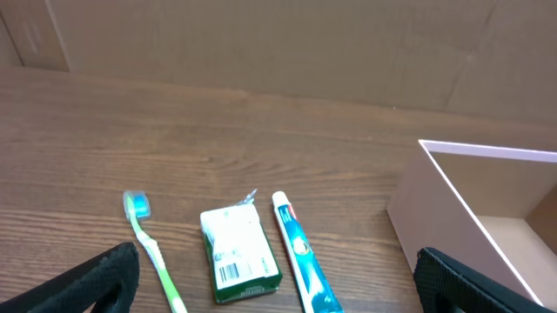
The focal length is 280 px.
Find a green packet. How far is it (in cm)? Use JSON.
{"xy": [246, 275], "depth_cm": 23.0}
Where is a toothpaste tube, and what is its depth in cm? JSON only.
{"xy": [312, 283], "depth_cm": 24.6}
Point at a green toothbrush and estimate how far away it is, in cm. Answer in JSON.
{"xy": [136, 203], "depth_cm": 30.3}
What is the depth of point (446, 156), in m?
0.306
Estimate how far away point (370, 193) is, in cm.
37.4
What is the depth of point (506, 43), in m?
0.536
